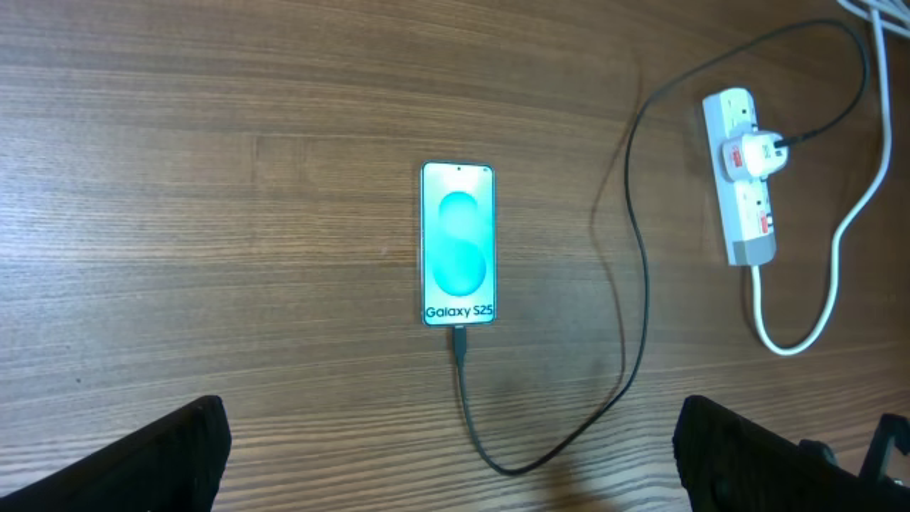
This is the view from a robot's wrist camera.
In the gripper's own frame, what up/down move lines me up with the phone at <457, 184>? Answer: down: 2.1 inches
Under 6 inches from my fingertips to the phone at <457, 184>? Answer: no
